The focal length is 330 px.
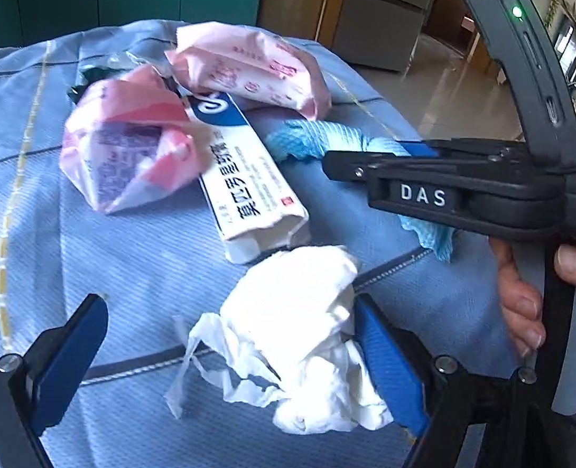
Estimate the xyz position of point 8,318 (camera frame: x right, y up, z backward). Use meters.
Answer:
(-0.124, -0.043, -0.103)

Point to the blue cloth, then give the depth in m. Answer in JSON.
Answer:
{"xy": [314, 137], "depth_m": 0.211}

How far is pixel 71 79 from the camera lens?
238 millimetres

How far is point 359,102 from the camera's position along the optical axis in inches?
12.42

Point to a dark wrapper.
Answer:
(87, 79)

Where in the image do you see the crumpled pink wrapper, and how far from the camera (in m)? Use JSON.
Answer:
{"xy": [129, 156], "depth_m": 0.149}

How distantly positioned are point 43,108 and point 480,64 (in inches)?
178.36

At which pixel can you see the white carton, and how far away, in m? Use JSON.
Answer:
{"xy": [251, 193], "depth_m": 0.157}

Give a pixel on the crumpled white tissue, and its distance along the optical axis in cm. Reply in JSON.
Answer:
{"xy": [298, 330], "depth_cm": 10.3}

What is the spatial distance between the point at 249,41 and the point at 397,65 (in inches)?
83.09

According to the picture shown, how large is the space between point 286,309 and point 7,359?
8.8cm

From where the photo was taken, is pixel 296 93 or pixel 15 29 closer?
pixel 296 93

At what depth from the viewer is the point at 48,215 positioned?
0.14 metres

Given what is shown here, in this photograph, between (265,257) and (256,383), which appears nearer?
(256,383)

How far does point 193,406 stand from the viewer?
0.368 feet

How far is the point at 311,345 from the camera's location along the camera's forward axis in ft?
0.33

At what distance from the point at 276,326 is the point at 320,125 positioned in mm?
151

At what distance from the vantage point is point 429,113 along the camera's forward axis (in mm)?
1653

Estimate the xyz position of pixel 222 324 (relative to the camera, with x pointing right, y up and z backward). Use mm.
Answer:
(-24, -35, -119)

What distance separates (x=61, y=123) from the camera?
19.6 centimetres

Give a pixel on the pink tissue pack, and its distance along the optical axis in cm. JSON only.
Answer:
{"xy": [256, 68], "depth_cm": 21.8}

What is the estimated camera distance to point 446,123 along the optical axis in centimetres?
164.7
